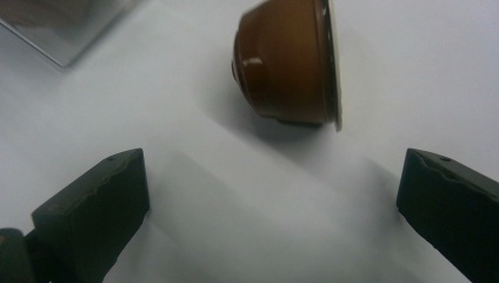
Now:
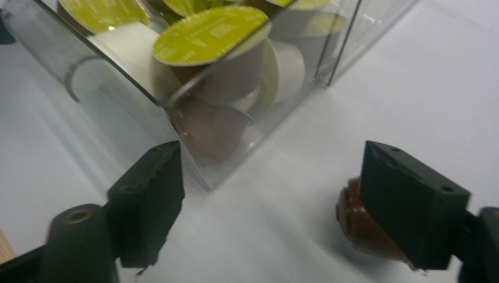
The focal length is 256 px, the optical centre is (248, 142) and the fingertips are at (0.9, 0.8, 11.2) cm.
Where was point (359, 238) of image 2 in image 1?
[253, 93]
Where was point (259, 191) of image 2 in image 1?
[138, 65]
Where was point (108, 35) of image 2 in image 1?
out of view
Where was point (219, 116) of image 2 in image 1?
out of view
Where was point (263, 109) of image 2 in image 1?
out of view
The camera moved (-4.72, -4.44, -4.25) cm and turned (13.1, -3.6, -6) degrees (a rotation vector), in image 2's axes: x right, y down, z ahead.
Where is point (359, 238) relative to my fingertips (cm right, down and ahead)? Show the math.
Match in image 1: (253, 93)
Lens distortion: small
With the camera's turn undone = (253, 93) rotated by (-13.1, 3.6, 6) degrees = (271, 154)
Shift in x = 271 - 359 = -88 px
Pixels from centre = 271 - 248 = 23 px
Depth = (focal length · move right - pixels from centre · move ahead) / shift = (256 · (-4.72) - 23 · (-4.25)) / (-88) = (-1208.32 - (-97.75)) / (-88) = -1110.57 / (-88) = 12.6 cm
Right of the camera = (x - centre x) · depth / focal length = (359 - 248) · 12.6 / 256 = 5.5 cm
Down from the camera = (y - centre y) · depth / focal length = (238 - 142) · 12.6 / 256 = 4.7 cm
From the fingertips = (right, down, depth) - fingertips = (5.5, 4.7, 12.6) - (0.9, 0.8, 11.2) = (4.6, 3.9, 1.4) cm
Between the fingers? no
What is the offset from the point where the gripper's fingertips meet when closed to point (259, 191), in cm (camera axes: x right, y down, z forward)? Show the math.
Match in image 1: (138, 65)
Lens distortion: small
With the camera's turn undone = (138, 65) rotated by (-13.1, 3.6, 6) degrees = (166, 117)
Shift in x = 166 - 259 = -93 px
Pixels from centre = 166 - 248 = -82 px
Depth = (focal length · move right - pixels from centre · move ahead) / shift = (256 · (-4.72) - (-82) · (-4.25)) / (-93) = (-1208.32 - 348.5) / (-93) = -1556.82 / (-93) = 16.7 cm
Right of the camera = (x - centre x) · depth / focal length = (259 - 248) · 16.7 / 256 = 0.7 cm
Down from the camera = (y - centre y) · depth / focal length = (191 - 142) · 16.7 / 256 = 3.2 cm
From the fingertips = (right, down, depth) - fingertips = (0.7, 3.2, 16.7) - (0.9, 0.8, 11.2) = (-0.2, 2.4, 5.5) cm
Between the fingers? no
